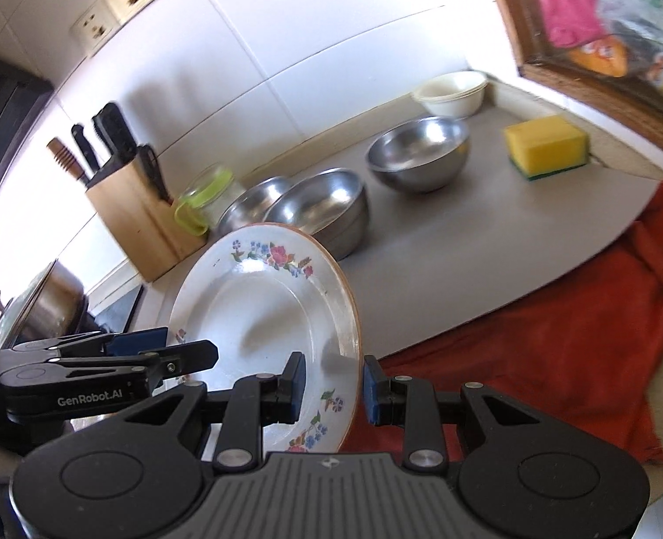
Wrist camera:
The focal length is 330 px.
Operator: camera to the flowered plate at [265, 313] distance pls
Reply in plain English.
Robot: The camera sees the flowered plate at [265, 313] at a depth of 18.0 centimetres.
Operator: Is the counter at [458, 253] less than 10 centimetres away from where the picture was taken? Return a boolean.
Robot: false
Operator: How far off is point [196, 354] from whoever took this picture? Reply in plain English.
Robot: The photo places point [196, 354] at a depth of 17.6 centimetres.
Operator: Is point [156, 313] set back farther from the camera than point [506, 156]? Return a boolean.
Robot: true
Operator: distance camera point [372, 216]
Reply in plain English.
Robot: The estimated depth of point [372, 216] from the camera is 35.3 centimetres.
Operator: Need depth of point [576, 389] from the camera. Reply in plain English.
Robot: From the lens, point [576, 389] is about 14.0 centimetres away.
Operator: Range to point [344, 426]? Reply in plain English.
Robot: Point [344, 426] has a depth from the camera of 12.6 centimetres.
